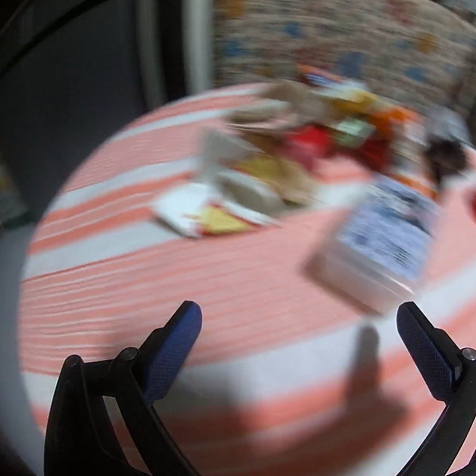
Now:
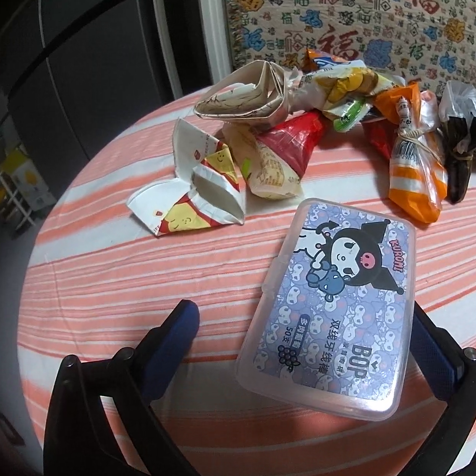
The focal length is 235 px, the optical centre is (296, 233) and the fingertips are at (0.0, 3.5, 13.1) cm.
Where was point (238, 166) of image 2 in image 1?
[265, 173]
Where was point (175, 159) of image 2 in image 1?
[201, 165]
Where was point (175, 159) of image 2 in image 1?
[199, 164]
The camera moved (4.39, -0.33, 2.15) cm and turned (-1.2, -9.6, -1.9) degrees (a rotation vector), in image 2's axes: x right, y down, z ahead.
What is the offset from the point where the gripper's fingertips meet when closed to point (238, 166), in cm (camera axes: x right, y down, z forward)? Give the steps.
In image 1: (265, 173)
Lens distortion: small
Without the rotation = (265, 173) rotated by (1.2, 9.6, 1.9) degrees = (307, 168)
Disparity in x = 307 - 238 = 69 px
Pixels from centre = 307 - 296 = 11 px
Depth = (focal length × move right - pixels from centre × move ahead) / disparity = (235 × 4.39 - 11 × 2.15) / 69 = (1031.65 - 23.65) / 69 = 1008 / 69 = 14.6 cm
Right of the camera ≈ -3.8 cm
Down from the camera ≈ -4.4 cm
From the fingertips = (right, down, depth) - fingertips = (-3.8, -4.4, 14.6) - (0.0, 3.5, 13.1) = (-3.8, -7.9, 1.5) cm
Between the fingers? no
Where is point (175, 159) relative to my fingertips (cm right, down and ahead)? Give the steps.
In image 1: (201, 165)
Lens distortion: too large to triangulate
Depth ≈ 14.8 cm
Right of the camera ≈ -8.8 cm
Down from the camera ≈ -5.4 cm
From the fingertips = (right, down, depth) - fingertips = (-8.8, -5.4, 14.8) - (0.0, 3.5, 13.1) = (-8.8, -8.9, 1.7) cm
Between the fingers? no
